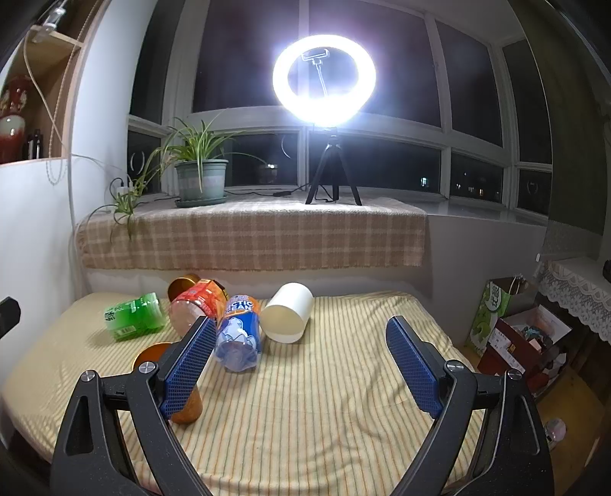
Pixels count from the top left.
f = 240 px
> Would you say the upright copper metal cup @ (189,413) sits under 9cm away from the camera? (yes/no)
No.
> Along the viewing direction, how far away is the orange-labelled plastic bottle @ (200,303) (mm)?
331mm.
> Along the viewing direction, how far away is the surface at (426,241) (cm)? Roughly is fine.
51cm.
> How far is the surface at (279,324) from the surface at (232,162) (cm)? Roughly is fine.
106cm.
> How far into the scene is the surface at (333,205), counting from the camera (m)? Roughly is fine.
0.51m.
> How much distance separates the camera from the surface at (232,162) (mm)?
1162mm.
